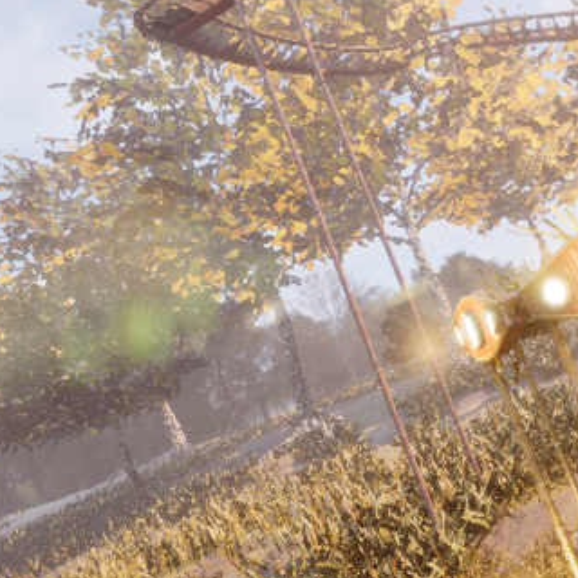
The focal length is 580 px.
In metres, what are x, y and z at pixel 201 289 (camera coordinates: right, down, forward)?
(-8.06, 0.12, 57.01)

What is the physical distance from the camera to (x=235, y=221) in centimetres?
4223

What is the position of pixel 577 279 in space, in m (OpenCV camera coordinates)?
(2.11, -0.07, 4.00)

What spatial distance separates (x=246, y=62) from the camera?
28.6 m

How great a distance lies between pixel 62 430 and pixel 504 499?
40.7 meters

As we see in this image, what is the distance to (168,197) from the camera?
3476 cm

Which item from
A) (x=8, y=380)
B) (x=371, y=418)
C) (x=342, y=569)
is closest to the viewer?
(x=342, y=569)

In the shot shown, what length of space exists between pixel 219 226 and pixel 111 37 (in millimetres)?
16380

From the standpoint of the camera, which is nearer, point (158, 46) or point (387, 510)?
point (387, 510)

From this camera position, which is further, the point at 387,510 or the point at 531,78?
the point at 531,78

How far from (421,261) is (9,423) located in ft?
104

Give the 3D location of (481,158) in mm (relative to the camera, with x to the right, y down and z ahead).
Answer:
(14247, -9577, 41138)

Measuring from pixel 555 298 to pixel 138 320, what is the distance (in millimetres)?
42787

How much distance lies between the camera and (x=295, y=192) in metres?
39.1

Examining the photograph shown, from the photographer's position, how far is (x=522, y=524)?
12.2m

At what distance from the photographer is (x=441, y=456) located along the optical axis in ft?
57.6

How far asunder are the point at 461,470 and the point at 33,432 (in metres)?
34.8

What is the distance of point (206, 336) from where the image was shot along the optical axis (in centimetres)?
6006

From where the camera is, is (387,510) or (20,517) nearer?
(387,510)

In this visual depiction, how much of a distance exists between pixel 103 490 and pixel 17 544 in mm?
8267

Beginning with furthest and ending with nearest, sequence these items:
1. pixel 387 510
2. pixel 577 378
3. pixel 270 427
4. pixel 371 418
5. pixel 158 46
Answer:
pixel 270 427 → pixel 158 46 → pixel 371 418 → pixel 387 510 → pixel 577 378

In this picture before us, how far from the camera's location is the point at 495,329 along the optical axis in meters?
4.93

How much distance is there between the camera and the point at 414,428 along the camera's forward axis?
28.7 meters
